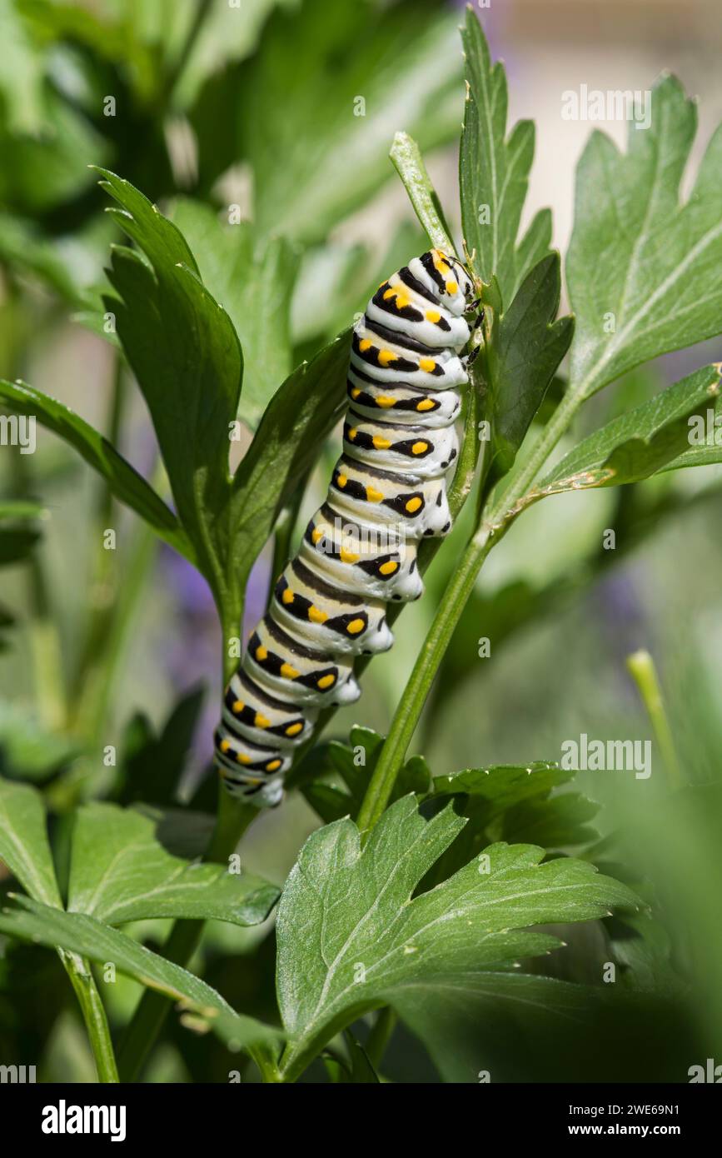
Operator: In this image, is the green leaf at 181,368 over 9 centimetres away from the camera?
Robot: Yes
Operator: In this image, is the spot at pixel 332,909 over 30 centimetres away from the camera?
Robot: No
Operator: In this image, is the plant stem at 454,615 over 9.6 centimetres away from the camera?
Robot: Yes
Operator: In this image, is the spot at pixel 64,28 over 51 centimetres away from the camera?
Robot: No
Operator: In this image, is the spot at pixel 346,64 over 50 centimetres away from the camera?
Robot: No
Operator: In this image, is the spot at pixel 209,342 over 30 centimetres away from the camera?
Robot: No
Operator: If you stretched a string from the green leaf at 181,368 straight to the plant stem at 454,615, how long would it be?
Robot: 3.0 centimetres
